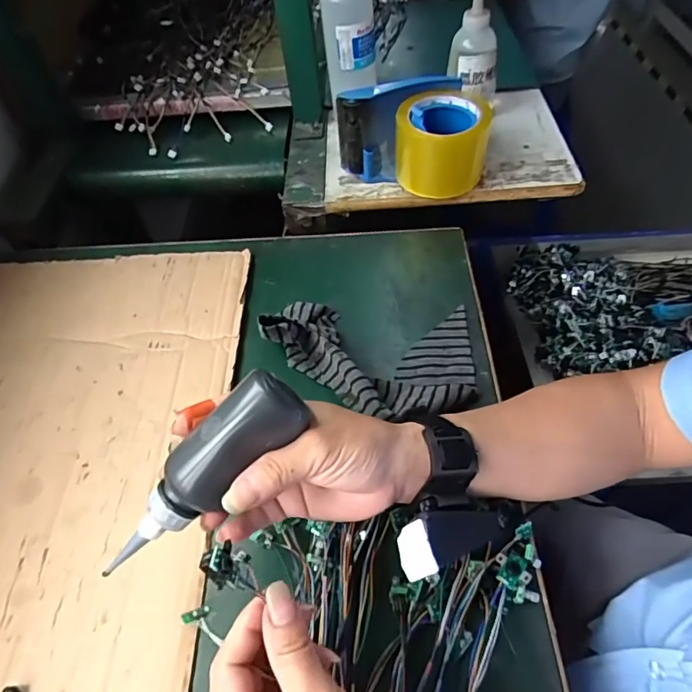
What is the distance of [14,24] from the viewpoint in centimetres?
59.8

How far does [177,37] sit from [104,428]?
2.551ft

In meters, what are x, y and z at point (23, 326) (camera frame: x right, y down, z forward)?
(-0.334, -0.021, 0.500)

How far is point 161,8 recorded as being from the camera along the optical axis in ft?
2.819

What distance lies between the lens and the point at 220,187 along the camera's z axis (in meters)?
0.671

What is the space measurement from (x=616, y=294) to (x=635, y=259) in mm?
148

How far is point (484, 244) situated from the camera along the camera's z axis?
842 mm

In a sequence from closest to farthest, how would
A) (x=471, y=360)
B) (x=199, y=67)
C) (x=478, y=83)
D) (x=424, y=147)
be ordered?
(x=471, y=360) → (x=424, y=147) → (x=478, y=83) → (x=199, y=67)

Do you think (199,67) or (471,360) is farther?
(199,67)

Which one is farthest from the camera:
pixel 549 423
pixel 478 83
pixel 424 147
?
pixel 478 83

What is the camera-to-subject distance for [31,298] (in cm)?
52.5

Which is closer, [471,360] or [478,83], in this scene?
[471,360]

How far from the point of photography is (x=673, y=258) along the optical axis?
31.26 inches

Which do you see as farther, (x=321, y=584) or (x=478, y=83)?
(x=478, y=83)

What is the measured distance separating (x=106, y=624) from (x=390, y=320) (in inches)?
13.59

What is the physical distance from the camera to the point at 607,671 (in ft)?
1.185

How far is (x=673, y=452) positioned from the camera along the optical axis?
35.8 centimetres

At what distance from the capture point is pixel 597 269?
27.96 inches

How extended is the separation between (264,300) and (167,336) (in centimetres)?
10.6

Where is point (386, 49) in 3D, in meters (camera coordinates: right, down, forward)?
(0.067, -0.489, 0.801)

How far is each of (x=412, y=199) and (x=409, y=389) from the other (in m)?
0.252

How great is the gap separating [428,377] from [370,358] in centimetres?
5.9

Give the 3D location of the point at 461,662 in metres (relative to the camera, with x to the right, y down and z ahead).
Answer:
(0.075, 0.205, 0.311)
